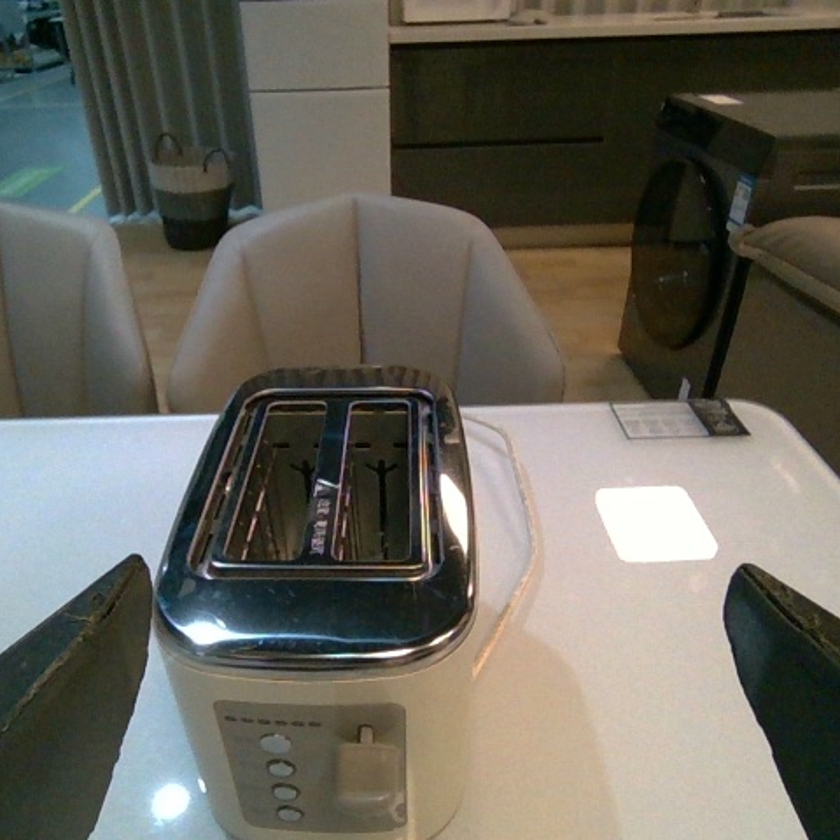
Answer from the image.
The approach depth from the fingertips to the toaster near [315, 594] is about 15 centimetres.
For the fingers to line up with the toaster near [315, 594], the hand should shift 4 centimetres to the left.
